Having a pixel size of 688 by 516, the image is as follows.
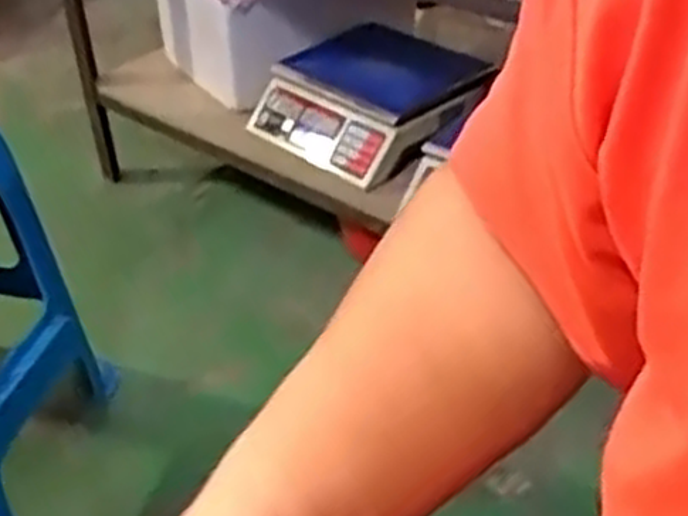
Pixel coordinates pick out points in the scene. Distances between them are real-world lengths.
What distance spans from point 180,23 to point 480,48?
0.444 m

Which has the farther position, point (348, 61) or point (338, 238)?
point (338, 238)

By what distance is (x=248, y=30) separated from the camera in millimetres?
1442

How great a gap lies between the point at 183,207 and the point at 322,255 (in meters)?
0.262

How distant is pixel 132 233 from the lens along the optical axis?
65.74 inches

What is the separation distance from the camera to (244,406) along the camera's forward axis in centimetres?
144.4

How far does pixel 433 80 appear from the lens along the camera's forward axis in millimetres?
1401

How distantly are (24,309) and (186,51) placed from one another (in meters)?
0.474

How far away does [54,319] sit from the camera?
1.277 meters

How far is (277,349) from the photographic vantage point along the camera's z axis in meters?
1.507

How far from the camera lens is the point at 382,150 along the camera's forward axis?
4.532 ft

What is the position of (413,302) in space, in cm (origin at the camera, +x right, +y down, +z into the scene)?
(2.3, 1.5, 35.0)

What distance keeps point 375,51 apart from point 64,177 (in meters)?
0.622

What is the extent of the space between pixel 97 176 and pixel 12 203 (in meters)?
0.615

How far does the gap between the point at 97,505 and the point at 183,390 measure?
0.222m

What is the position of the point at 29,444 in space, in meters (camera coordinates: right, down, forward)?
(-0.411, 0.243, 1.356)

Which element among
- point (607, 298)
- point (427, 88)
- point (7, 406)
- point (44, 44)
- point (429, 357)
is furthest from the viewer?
point (44, 44)

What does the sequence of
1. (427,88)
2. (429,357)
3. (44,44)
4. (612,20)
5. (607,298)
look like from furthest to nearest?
(44,44) > (427,88) > (429,357) > (607,298) > (612,20)

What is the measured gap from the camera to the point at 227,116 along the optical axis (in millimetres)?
1493

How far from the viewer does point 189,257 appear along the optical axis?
160.4 cm

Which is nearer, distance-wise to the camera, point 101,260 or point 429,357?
point 429,357

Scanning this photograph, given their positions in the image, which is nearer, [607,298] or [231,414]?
[607,298]

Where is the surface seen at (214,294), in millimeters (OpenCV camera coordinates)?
(-194, 54, 1559)
